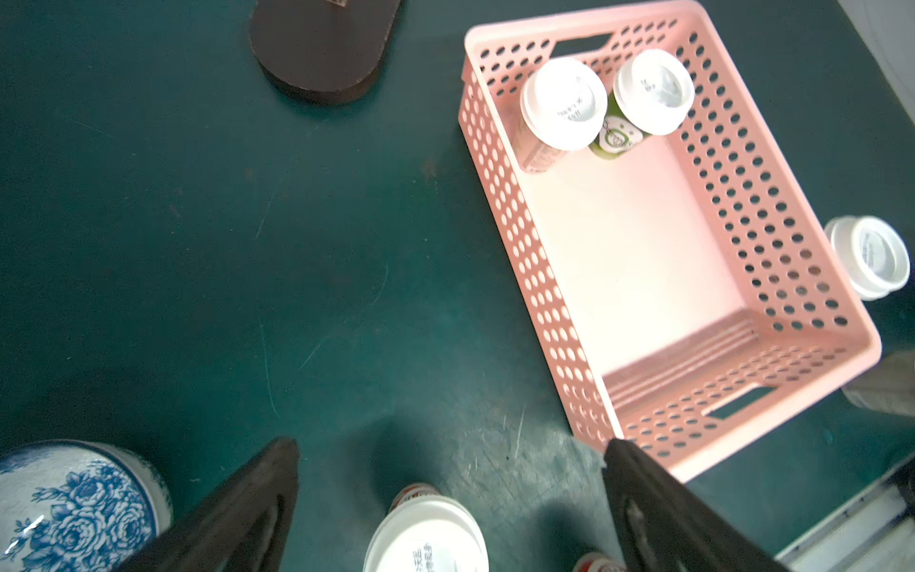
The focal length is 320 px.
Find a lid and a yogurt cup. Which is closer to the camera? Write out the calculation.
Lid: at (653, 84), depth ≈ 28.1 cm
Yogurt cup: at (427, 537), depth ≈ 17.7 cm
Depths: 17.7 < 28.1
Answer: yogurt cup
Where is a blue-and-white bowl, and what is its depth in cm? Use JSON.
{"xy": [84, 495], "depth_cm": 20.5}
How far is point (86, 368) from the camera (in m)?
0.231
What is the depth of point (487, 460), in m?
0.263
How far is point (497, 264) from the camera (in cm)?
30.2
